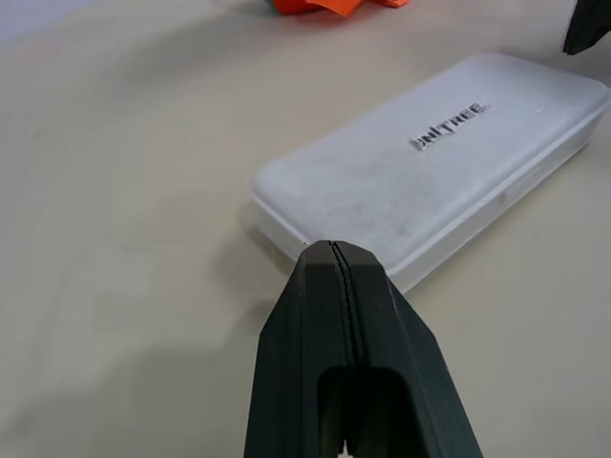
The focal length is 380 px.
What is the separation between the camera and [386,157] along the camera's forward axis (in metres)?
0.155

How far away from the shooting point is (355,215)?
5.34 inches

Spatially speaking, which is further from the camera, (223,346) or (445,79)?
(445,79)

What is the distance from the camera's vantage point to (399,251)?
0.125 metres

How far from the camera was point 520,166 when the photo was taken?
151 mm

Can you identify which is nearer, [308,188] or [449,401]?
[449,401]

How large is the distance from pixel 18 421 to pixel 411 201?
0.524 feet

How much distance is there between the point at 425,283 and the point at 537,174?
0.074 m

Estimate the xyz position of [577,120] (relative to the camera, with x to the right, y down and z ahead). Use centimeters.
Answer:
(12.1, -4.9, 16.6)

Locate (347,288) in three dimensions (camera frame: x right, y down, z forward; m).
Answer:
(0.008, 0.011, 0.069)

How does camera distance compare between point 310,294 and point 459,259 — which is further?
point 459,259

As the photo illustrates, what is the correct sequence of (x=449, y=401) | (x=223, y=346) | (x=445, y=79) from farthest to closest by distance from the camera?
(x=445, y=79) → (x=223, y=346) → (x=449, y=401)

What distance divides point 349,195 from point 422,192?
2.7cm

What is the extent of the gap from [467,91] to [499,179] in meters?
0.064

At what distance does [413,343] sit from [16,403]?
0.149 metres

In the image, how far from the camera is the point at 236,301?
0.496 ft

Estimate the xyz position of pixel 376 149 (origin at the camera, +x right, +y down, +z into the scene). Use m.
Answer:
(0.030, -0.034, 0.159)

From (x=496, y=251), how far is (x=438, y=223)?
0.039 m

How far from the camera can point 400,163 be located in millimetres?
152

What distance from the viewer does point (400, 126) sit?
0.556ft

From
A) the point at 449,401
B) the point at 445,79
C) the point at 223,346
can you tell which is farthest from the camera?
the point at 445,79

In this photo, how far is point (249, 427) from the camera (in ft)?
0.184

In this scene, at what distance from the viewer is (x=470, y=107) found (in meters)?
0.176
